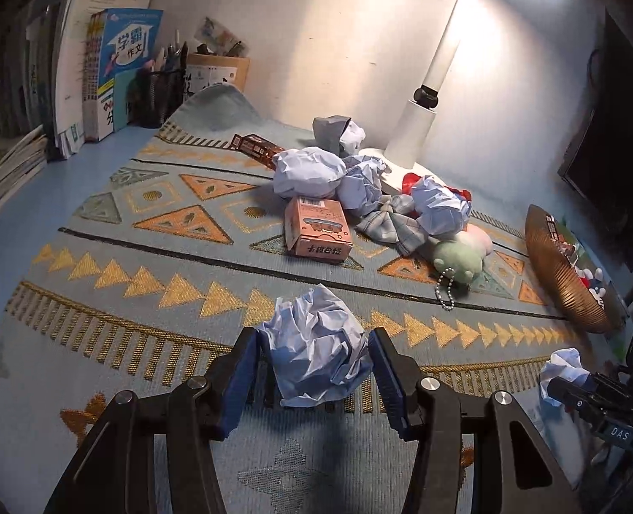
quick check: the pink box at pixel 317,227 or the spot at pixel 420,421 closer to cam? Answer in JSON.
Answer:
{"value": "spot at pixel 420,421"}
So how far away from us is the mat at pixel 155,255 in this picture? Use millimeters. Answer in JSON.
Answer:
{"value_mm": 156}
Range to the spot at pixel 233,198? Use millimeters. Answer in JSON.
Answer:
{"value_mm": 225}
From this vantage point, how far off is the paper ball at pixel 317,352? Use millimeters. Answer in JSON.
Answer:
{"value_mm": 102}
